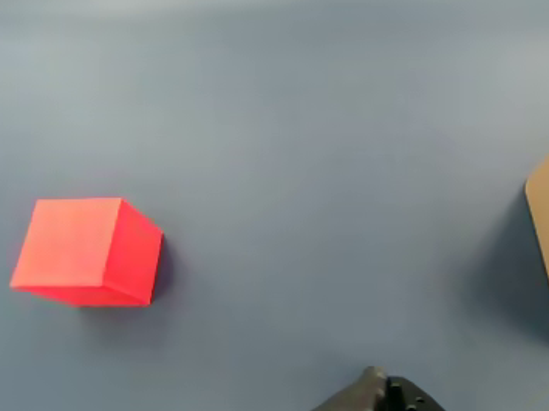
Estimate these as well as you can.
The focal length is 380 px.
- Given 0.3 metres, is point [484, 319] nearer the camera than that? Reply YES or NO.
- YES
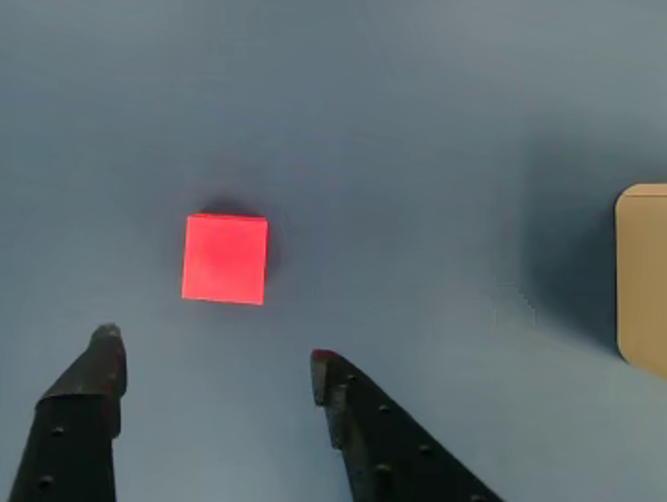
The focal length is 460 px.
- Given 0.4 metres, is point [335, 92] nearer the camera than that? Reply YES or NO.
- YES
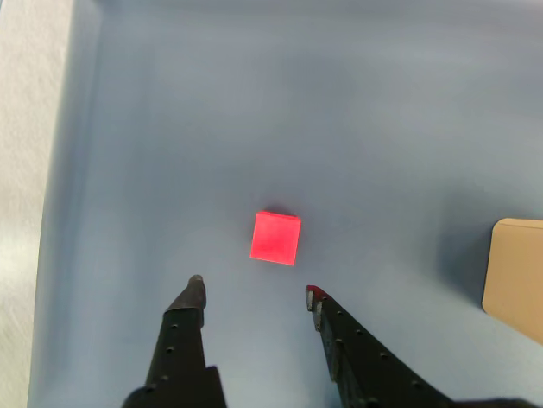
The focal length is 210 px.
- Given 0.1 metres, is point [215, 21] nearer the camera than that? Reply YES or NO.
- NO
